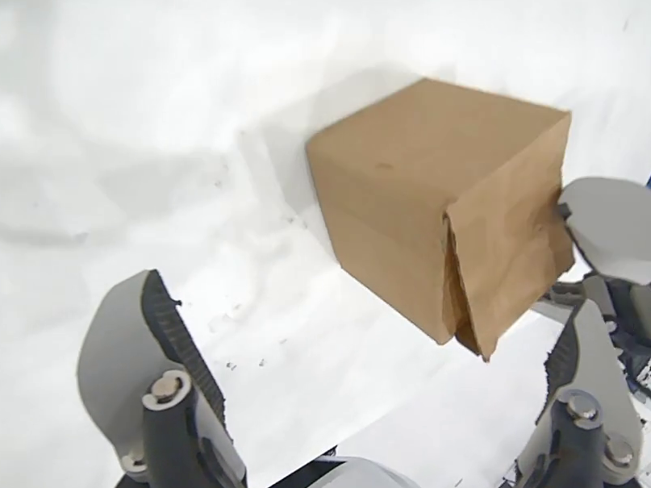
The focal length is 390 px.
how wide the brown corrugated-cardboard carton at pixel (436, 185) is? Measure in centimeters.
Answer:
12.5 centimeters or so.
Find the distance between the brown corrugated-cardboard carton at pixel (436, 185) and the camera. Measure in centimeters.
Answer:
Somewhere near 13.5 centimeters.
